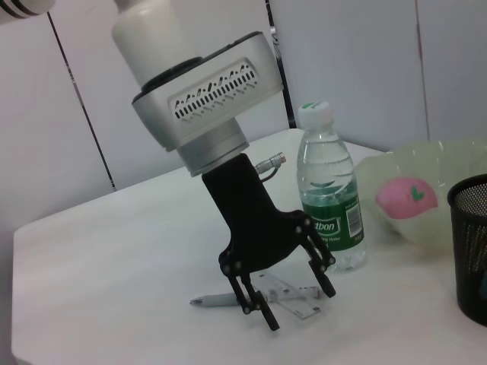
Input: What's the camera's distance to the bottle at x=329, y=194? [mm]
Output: 456 mm or so.
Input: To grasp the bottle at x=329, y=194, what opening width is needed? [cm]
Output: It's about 5.8 cm across.
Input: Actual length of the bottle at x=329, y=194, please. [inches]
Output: I'd guess 7.2 in.
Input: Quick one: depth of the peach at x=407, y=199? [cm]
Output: 50.8 cm or so.
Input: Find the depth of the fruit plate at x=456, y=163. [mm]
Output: It's about 602 mm away.
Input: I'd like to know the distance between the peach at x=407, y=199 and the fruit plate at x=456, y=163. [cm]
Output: Around 14.1 cm, point to point.
